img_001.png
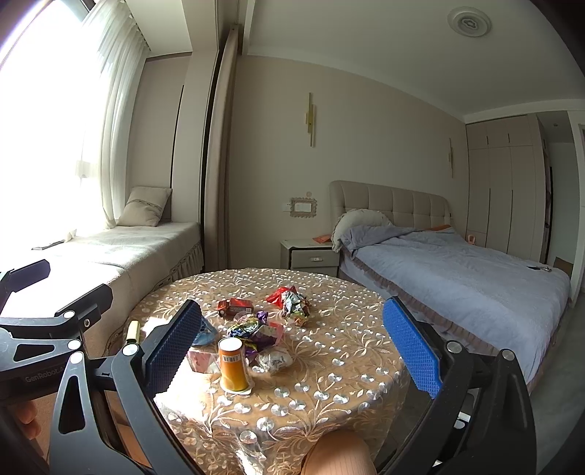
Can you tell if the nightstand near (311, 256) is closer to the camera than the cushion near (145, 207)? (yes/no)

no

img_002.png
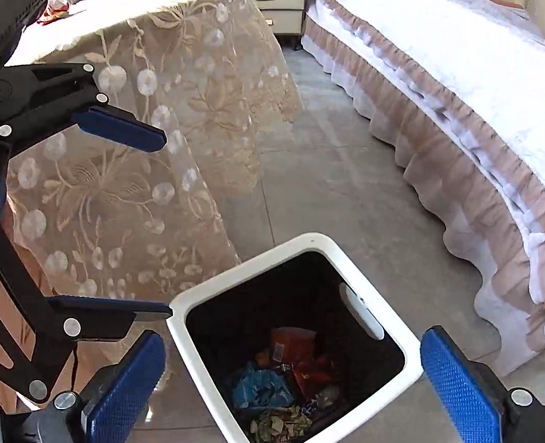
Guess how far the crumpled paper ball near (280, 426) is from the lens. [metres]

0.40 m

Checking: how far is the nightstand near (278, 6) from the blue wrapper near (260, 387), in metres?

1.73 m

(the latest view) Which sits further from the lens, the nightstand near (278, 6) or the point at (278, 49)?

the nightstand near (278, 6)

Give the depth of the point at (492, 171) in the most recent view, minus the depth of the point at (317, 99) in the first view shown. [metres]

-1.60 m

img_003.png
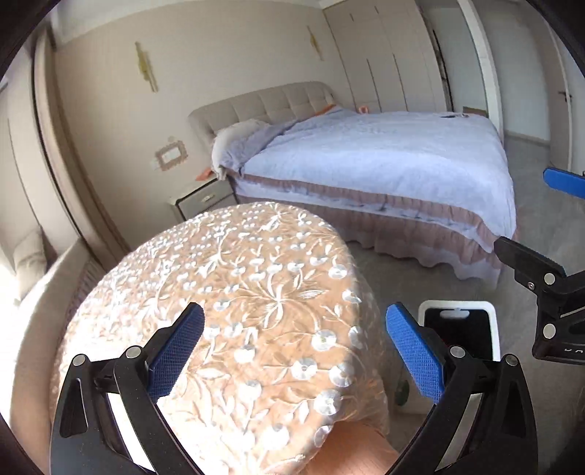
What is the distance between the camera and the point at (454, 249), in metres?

0.72 m

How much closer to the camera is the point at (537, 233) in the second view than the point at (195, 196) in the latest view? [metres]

1.18 m

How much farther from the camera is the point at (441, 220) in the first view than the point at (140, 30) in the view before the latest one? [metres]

2.35 m

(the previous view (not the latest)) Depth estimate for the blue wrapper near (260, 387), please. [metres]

0.43 m

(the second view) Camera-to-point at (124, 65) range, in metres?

0.22 m

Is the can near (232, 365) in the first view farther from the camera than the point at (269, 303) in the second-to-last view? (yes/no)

no

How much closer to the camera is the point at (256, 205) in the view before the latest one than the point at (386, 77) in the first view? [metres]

1.34 m

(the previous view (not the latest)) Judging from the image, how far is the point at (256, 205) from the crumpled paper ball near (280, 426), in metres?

0.54 m

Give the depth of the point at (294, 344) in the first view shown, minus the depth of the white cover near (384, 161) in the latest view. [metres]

-0.33 m

